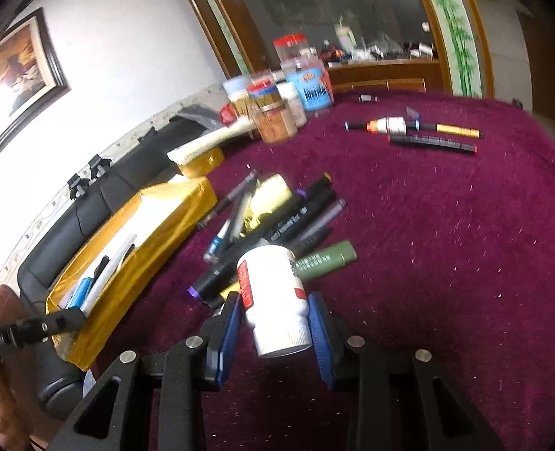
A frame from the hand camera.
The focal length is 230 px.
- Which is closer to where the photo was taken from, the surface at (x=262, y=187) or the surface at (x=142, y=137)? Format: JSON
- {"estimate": "surface at (x=262, y=187)"}
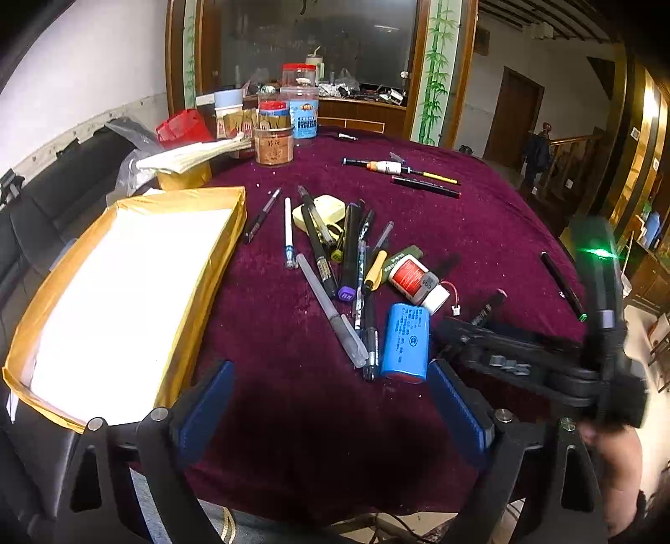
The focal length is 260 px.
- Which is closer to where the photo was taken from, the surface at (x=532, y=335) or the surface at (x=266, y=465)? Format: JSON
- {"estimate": "surface at (x=266, y=465)"}
